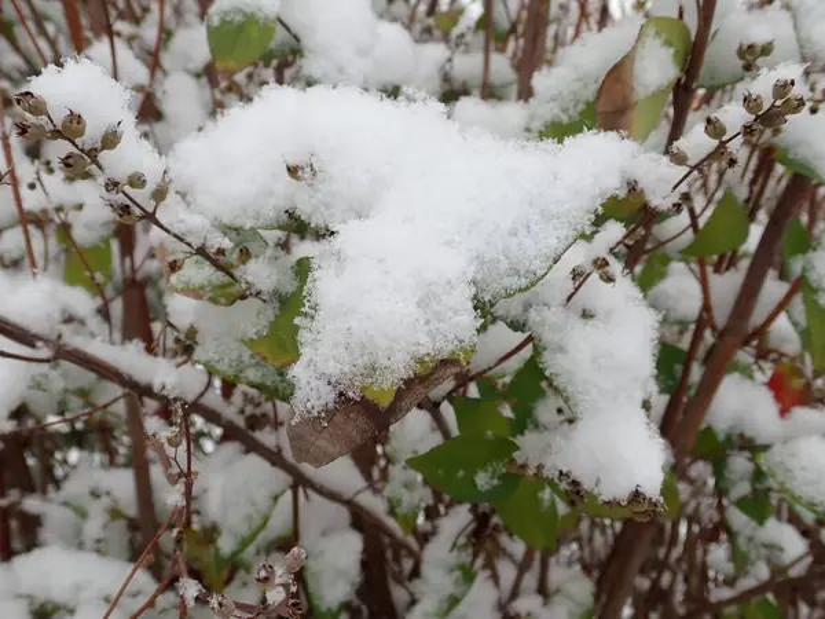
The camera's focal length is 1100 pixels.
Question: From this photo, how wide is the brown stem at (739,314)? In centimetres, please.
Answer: 0.7 cm.

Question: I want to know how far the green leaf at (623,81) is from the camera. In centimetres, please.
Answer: 31.8 cm.

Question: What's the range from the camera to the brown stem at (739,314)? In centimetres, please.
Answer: 38.3 cm.

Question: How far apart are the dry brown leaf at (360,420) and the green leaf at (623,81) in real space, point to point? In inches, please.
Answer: 5.2 in.

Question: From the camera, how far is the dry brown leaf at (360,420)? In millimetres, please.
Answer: 255 mm.

